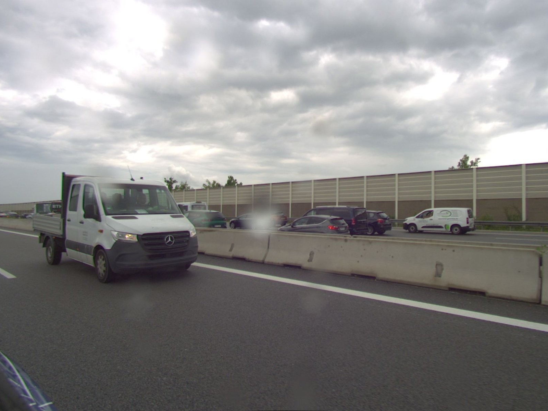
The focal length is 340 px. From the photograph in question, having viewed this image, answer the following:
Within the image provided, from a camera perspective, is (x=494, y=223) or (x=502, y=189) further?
(x=502, y=189)

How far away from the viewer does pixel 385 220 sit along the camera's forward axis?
22.1 m

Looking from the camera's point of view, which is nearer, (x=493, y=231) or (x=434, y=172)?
(x=493, y=231)

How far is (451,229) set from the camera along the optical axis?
22542 mm

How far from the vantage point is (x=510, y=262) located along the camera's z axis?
5.45 meters

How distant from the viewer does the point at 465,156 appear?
4323cm

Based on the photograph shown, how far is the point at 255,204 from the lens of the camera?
179ft

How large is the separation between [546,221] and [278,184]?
1270 inches

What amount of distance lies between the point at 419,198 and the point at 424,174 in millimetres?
2541

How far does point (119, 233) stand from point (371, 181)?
3517 centimetres

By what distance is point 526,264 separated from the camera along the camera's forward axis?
5257 mm

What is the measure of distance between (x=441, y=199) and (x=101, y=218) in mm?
33745

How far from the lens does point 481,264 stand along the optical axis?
18.7 ft

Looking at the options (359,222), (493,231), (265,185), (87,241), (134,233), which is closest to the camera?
(87,241)

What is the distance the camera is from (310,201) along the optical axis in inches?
1846

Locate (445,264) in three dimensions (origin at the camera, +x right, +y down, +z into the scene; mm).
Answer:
(3146, 1051, 6128)

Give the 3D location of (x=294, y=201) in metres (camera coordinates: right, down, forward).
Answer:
(3.04, -0.51, 48.79)

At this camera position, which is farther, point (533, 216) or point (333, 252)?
point (533, 216)

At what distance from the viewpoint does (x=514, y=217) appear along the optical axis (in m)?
30.2

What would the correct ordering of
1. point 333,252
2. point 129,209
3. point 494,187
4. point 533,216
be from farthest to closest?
point 494,187 → point 533,216 → point 129,209 → point 333,252

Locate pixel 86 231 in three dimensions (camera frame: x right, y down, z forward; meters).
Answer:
(-4.71, 0.64, 8.86)

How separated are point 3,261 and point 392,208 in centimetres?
3523

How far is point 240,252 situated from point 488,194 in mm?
30895
